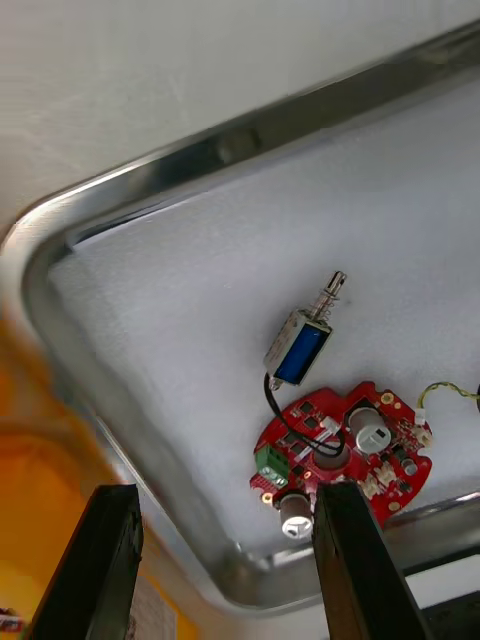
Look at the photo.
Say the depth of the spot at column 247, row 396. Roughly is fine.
~7 in
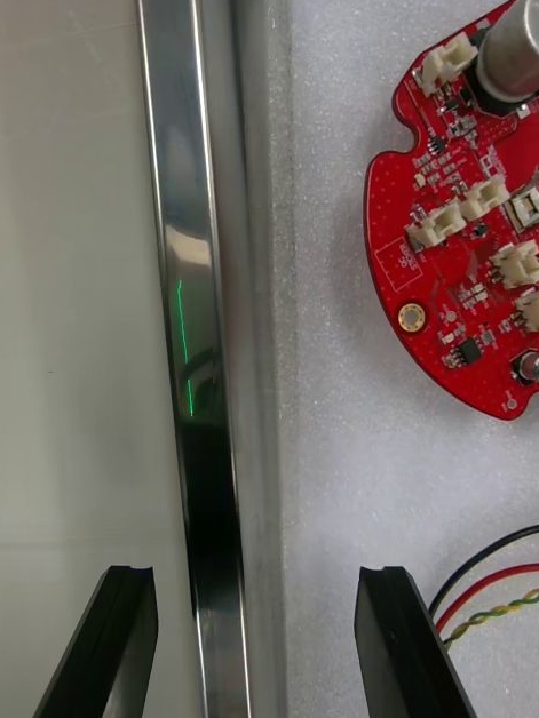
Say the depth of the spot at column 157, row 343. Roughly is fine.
~4 in
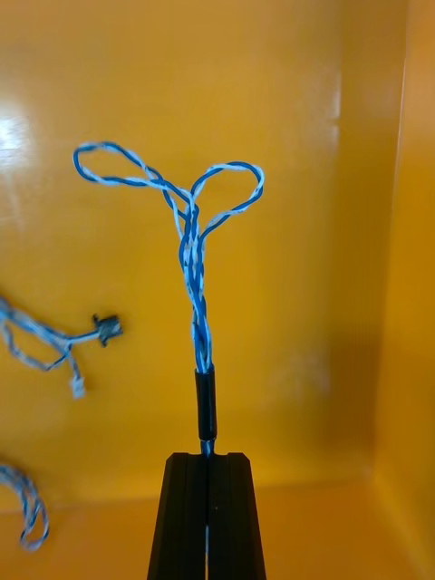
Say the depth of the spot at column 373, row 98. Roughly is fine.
~5 in
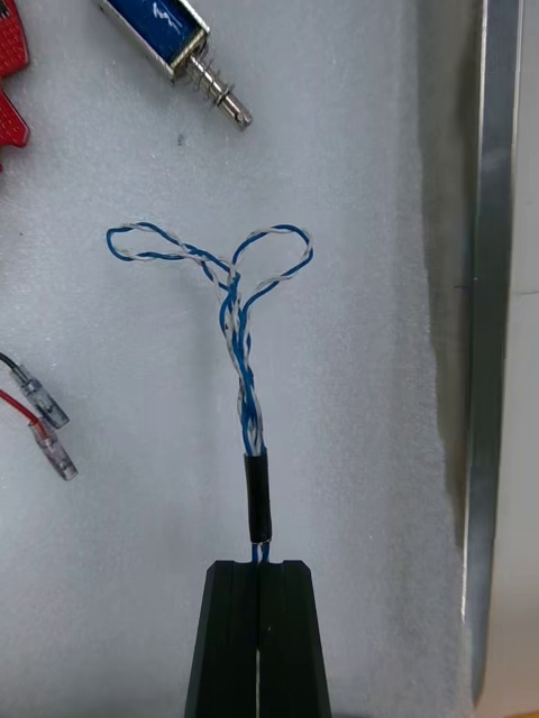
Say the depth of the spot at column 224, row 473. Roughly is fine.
~6 in
